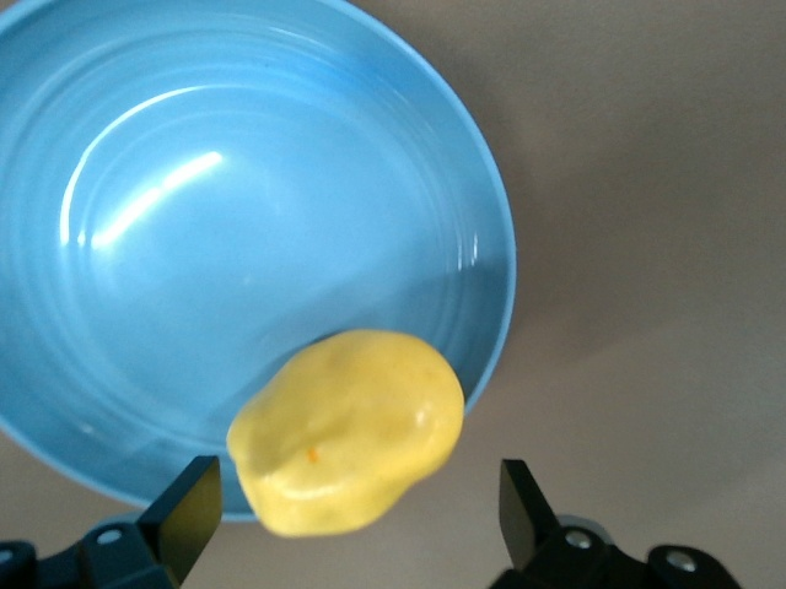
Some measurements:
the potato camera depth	16.1 cm
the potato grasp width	8.9 cm
